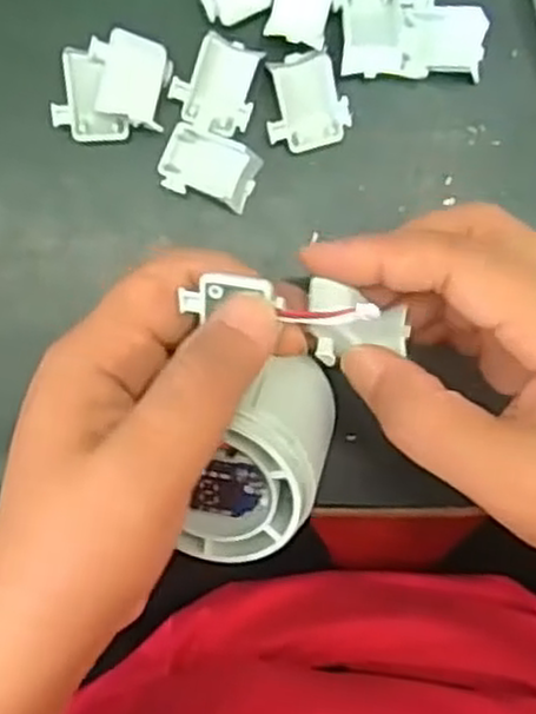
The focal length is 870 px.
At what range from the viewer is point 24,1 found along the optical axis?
31.7 cm

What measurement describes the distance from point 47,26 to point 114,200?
0.06m

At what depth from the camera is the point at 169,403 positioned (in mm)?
221

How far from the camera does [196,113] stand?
318 mm

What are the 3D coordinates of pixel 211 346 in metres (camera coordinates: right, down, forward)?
(-0.015, -0.002, 0.227)

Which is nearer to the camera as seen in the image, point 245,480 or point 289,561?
point 245,480

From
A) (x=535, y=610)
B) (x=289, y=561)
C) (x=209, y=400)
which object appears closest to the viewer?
(x=209, y=400)

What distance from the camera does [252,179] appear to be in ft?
1.07

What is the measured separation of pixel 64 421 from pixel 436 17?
0.657 ft

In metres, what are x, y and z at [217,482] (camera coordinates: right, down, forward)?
(-0.015, 0.036, 0.249)

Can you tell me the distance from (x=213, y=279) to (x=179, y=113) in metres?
0.10

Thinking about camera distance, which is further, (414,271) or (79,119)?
(79,119)

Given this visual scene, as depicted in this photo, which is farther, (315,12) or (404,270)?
(315,12)

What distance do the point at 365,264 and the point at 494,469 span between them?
0.226ft

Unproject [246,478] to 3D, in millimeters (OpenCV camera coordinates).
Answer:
(-6, 35, 249)

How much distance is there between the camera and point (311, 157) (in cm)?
32.7

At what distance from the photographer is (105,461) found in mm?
222

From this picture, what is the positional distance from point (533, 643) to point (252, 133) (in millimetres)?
250

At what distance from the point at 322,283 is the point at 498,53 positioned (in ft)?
0.41

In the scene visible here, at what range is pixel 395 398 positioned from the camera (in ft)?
0.83

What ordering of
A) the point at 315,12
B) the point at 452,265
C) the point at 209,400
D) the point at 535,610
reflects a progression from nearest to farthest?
1. the point at 209,400
2. the point at 452,265
3. the point at 315,12
4. the point at 535,610

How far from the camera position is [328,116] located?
0.32m

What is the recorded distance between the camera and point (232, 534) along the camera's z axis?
0.26m
